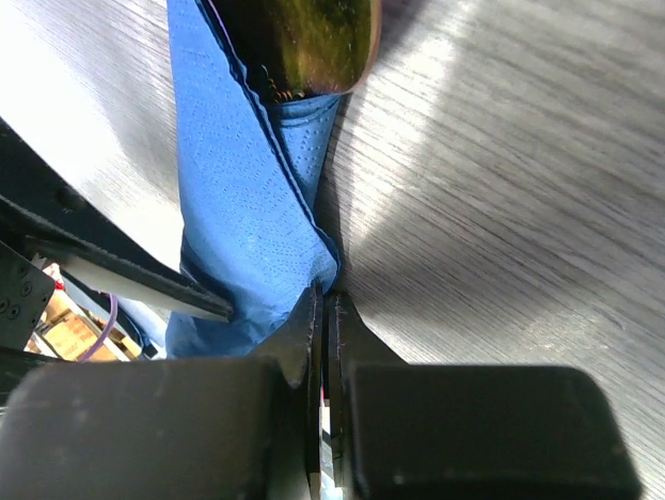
**Question:** The paper napkin at (244,206) is how far from the camera?
1: 125 millimeters 2: 183 millimeters
**Answer:** 1

**Question:** camera to the tabletop at (506,163) distance pls
1: 74 millimeters 2: 34 millimeters
**Answer:** 1

**Question:** Would you say the utensils at (314,35) sits under 200 millimeters away from the camera?
1: No 2: Yes
**Answer:** 2

**Question:** does the camera sit more than 300 millimeters from the spot at pixel (411,233)
1: Yes 2: No
**Answer:** 2

**Question:** In this picture, how far from the camera is the spot at pixel (583,138)?
1: 32 millimeters 2: 62 millimeters
**Answer:** 2

**Question:** Measured from the camera, is the spot at pixel (11,91) farther than the spot at pixel (634,400)?
1: Yes 2: No
**Answer:** 1

**Question:** how far away is the spot at pixel (401,133) from the camera in this shot
1: 40 millimeters 2: 177 millimeters 3: 85 millimeters
**Answer:** 3

